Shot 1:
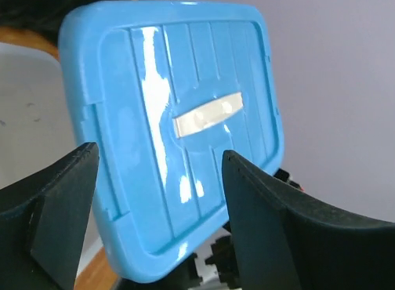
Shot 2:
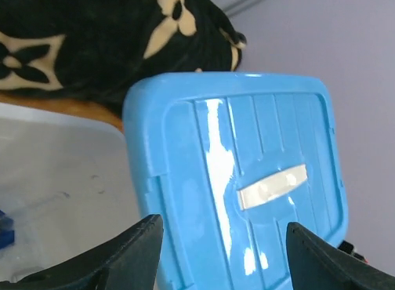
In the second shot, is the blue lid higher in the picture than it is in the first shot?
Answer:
no
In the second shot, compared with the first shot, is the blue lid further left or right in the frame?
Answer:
right
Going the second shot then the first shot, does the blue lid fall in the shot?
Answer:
no
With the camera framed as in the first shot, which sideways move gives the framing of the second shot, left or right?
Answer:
left
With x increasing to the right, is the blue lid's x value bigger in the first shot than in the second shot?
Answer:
no
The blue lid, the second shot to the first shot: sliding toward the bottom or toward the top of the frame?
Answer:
toward the top
